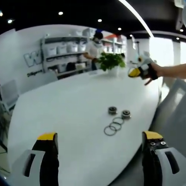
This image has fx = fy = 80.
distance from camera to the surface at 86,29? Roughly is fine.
224 centimeters
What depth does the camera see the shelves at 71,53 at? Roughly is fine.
221 centimeters
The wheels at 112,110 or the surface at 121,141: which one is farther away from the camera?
the wheels at 112,110
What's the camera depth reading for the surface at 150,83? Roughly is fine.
65 centimeters
